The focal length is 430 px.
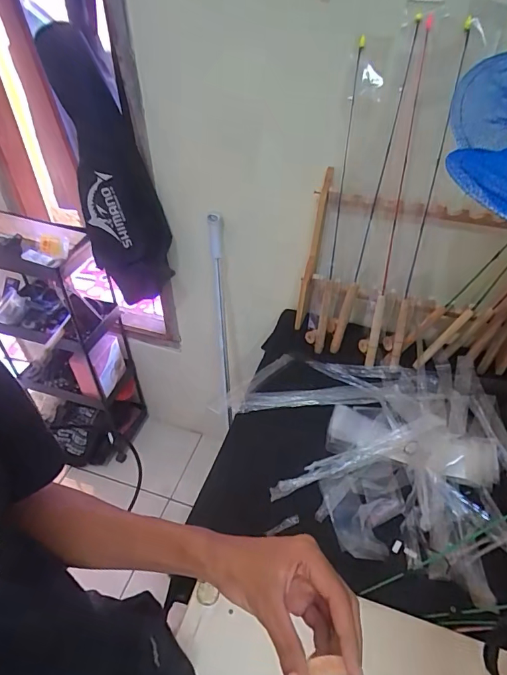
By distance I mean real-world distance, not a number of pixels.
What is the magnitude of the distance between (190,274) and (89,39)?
20.29 inches

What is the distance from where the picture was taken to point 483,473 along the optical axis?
737mm

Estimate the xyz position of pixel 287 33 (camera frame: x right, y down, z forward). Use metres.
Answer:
(0.054, -0.488, 0.686)

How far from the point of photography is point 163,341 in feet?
4.45

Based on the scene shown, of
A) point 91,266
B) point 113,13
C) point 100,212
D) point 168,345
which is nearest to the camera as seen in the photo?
point 113,13

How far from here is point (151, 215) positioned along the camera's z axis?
979 mm

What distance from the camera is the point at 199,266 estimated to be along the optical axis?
3.473ft

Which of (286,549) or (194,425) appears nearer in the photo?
(286,549)

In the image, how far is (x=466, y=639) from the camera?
1.958 ft

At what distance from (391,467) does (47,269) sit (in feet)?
2.87

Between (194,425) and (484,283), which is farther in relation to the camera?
(194,425)

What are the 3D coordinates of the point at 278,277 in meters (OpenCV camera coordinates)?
(0.064, -0.155, 1.101)

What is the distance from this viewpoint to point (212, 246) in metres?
1.01

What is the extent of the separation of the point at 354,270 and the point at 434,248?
0.16 meters

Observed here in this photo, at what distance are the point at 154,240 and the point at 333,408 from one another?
555 mm

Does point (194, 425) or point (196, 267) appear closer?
point (196, 267)

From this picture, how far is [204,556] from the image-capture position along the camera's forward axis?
352 mm

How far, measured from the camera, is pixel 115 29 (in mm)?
798

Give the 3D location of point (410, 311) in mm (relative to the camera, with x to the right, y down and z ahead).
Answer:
(337, -56, 918)

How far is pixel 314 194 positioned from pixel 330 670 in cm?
78.3

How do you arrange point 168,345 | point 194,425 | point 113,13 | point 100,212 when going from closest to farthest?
point 113,13 < point 100,212 < point 168,345 < point 194,425

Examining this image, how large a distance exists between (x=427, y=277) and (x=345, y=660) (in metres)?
0.76

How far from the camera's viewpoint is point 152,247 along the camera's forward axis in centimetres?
99.6
